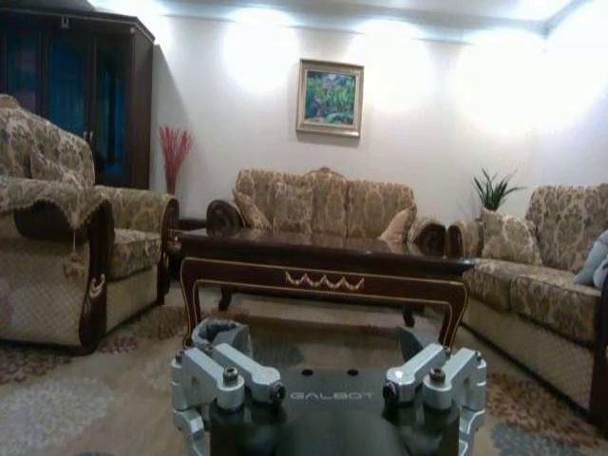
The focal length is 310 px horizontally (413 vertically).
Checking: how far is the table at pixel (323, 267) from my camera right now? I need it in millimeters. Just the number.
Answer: 1757
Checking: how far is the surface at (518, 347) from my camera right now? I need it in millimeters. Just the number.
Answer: 1868
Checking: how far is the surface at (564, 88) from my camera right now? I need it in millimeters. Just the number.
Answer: 3343
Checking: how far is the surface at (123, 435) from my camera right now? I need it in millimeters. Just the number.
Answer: 1113
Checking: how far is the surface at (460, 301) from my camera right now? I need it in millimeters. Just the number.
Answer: 1755
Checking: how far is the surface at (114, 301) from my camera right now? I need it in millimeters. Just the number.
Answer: 1808
